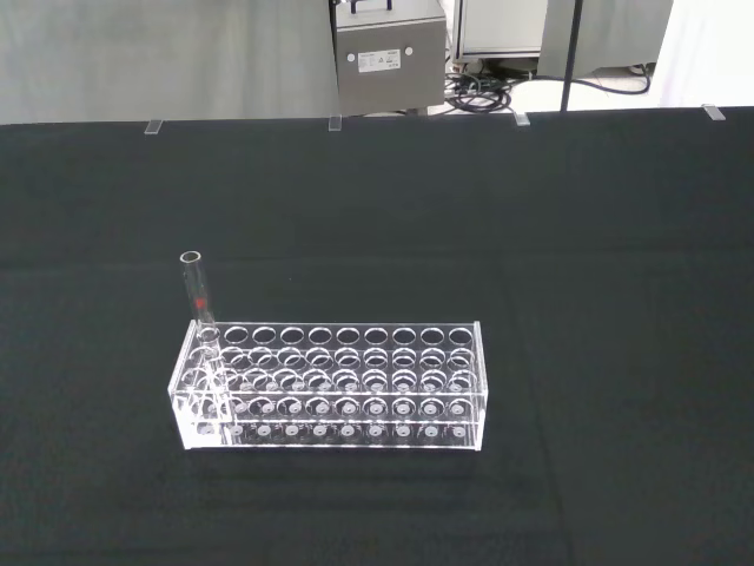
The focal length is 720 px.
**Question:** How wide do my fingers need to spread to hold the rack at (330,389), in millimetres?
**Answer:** 116 millimetres

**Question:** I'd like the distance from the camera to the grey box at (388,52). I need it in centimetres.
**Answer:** 219.8 centimetres

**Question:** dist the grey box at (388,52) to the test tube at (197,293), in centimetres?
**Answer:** 176.6 centimetres

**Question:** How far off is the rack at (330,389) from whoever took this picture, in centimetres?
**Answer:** 62.6 centimetres

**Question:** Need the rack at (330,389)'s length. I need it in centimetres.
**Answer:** 25.4 centimetres

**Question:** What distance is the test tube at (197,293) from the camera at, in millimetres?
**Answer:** 592 millimetres

